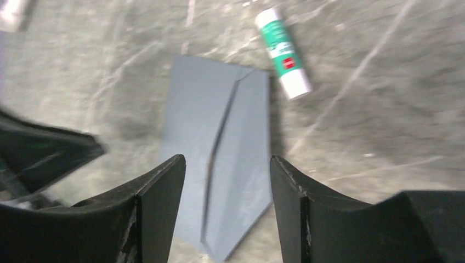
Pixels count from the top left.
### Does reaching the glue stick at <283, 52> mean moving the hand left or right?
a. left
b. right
b.

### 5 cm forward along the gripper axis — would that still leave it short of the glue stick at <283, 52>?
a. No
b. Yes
b.

